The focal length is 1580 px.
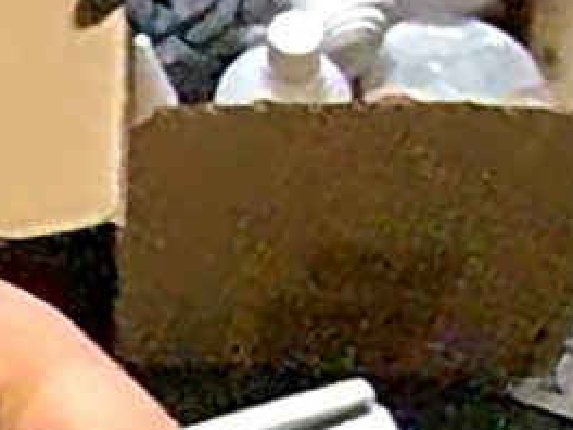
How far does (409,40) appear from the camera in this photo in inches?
22.12

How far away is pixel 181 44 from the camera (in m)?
0.511

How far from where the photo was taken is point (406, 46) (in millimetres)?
564

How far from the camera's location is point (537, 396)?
0.558 m
